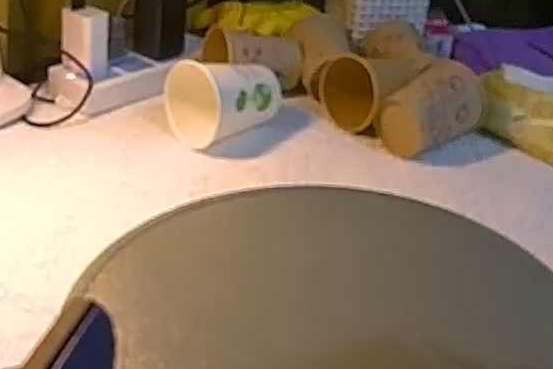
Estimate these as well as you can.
Would denying that the white cup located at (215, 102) is to the left of the power strip be a mistake?
Options: no | yes
-> no
Would the white basket located at (365, 2) get closer to the centre if the camera's view shifted left?
Options: no | yes
-> no
Turn this picture upside down. Is the white cup then on the left or right of the power strip?
Options: right | left
-> left
